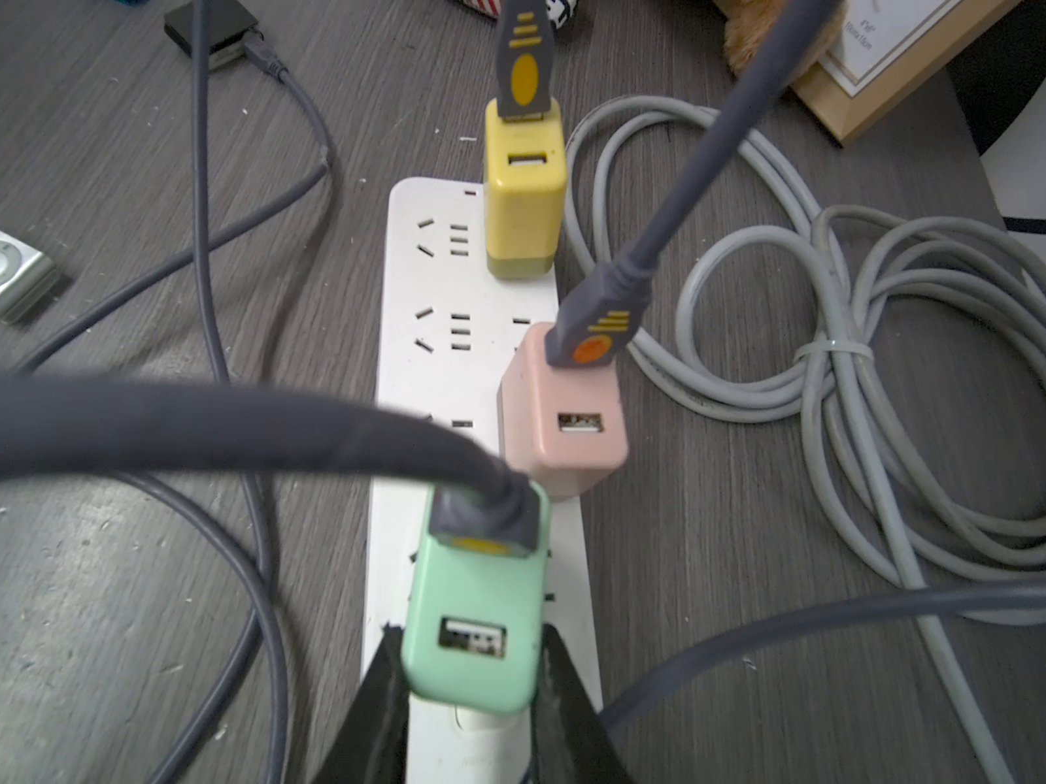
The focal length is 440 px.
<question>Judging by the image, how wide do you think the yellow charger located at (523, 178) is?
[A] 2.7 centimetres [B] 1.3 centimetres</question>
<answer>[A] 2.7 centimetres</answer>
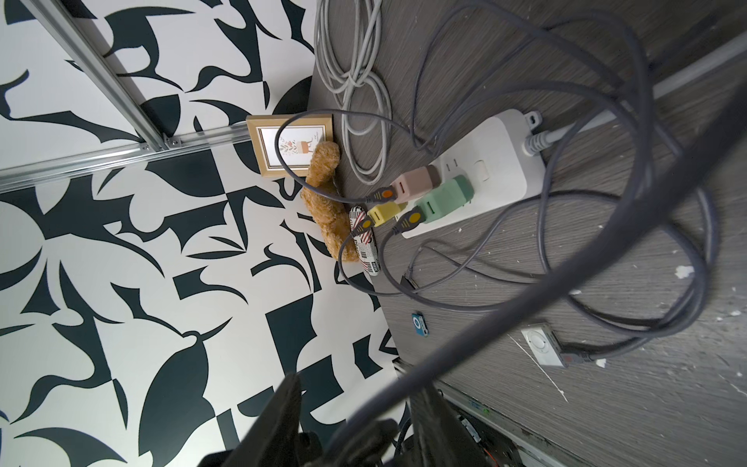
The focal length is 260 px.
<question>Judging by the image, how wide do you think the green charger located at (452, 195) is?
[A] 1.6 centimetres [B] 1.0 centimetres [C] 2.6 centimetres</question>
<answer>[C] 2.6 centimetres</answer>
